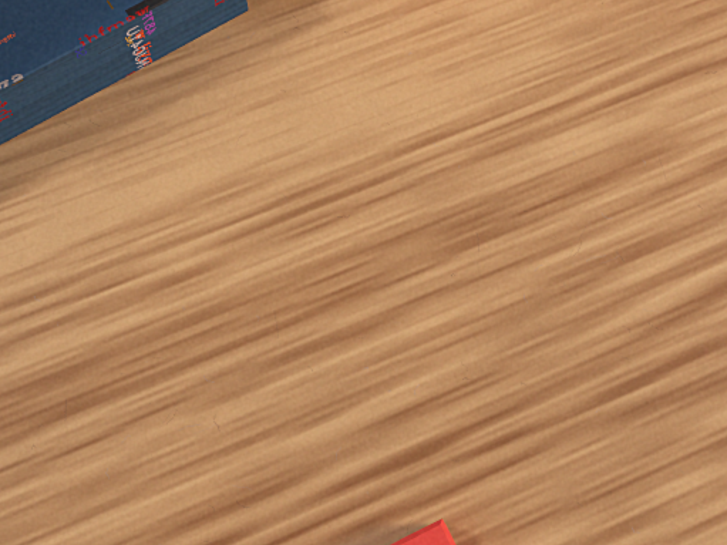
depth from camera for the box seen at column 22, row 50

19.0 inches from the camera.

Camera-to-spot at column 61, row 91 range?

Its depth is about 19.8 inches.

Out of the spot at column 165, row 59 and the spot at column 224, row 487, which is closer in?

The spot at column 224, row 487, I think.

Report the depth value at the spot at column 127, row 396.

The depth is 18.5 inches.

